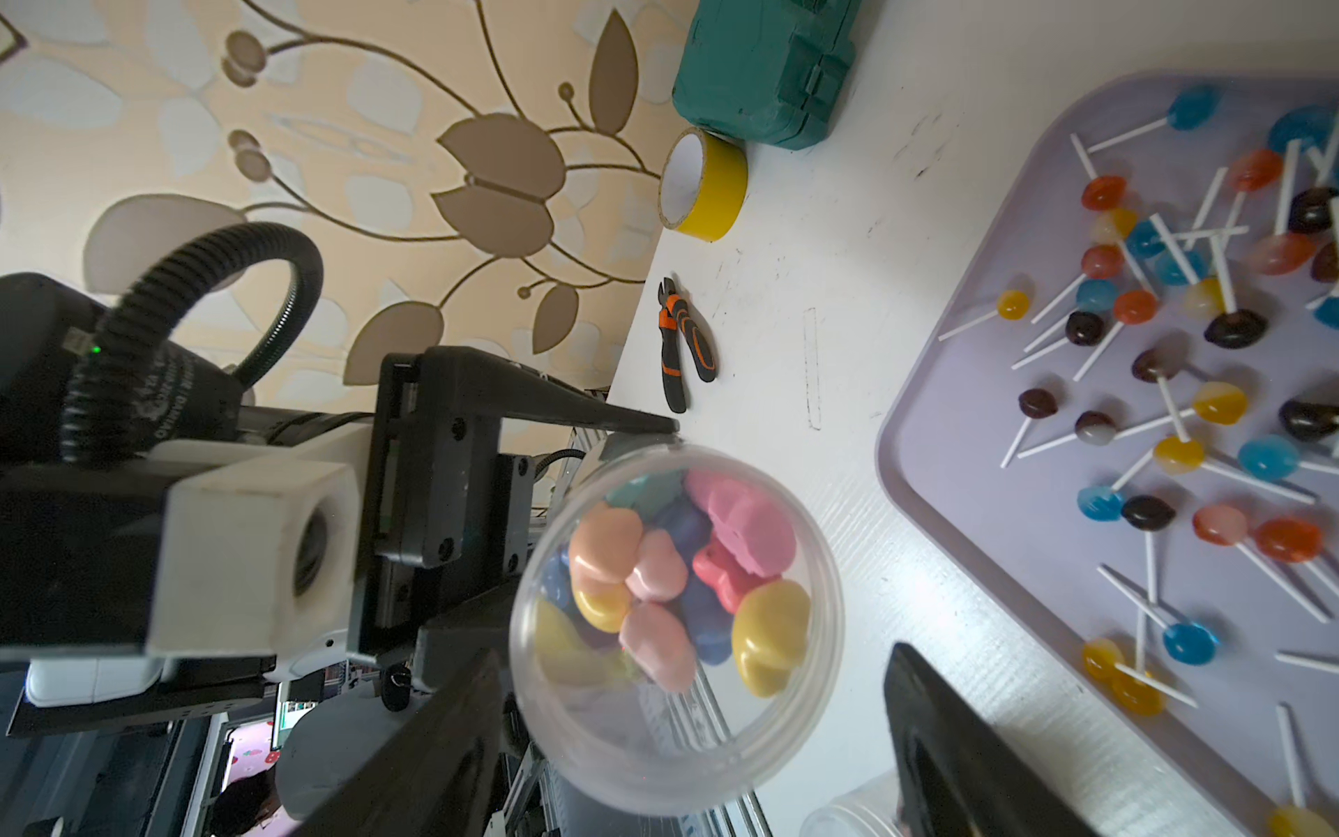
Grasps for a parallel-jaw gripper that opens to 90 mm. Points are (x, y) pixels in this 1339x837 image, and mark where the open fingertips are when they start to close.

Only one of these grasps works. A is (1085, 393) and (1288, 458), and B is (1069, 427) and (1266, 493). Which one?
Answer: A

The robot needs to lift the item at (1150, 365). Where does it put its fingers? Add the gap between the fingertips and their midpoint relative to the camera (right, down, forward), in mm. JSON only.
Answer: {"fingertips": [[1117, 421], [1239, 377]], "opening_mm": 38, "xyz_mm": [199, -3, 189]}

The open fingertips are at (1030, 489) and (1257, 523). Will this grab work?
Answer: Yes

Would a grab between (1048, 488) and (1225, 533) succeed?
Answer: Yes

